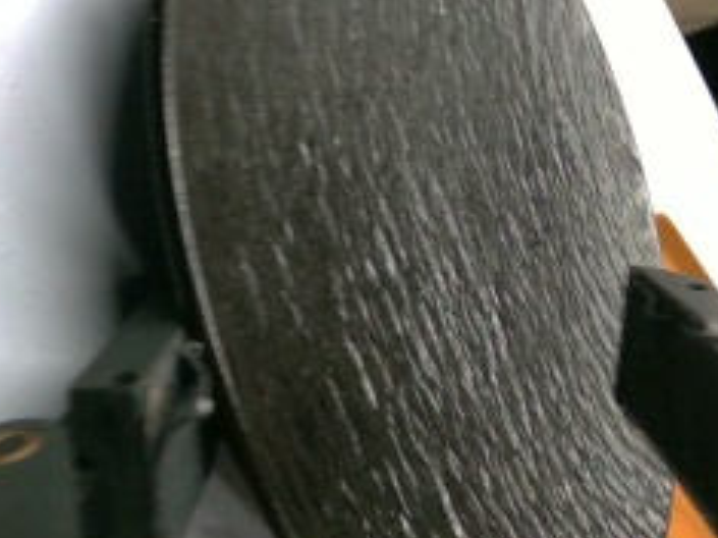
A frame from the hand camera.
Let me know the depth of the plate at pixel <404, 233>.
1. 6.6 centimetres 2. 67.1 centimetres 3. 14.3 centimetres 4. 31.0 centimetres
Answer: 3. 14.3 centimetres
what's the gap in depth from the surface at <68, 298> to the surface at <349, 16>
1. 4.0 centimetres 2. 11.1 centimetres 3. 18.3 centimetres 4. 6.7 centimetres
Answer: 1. 4.0 centimetres
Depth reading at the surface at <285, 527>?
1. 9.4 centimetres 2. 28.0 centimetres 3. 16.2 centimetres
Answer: 1. 9.4 centimetres
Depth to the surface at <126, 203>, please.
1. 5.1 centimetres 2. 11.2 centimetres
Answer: 2. 11.2 centimetres
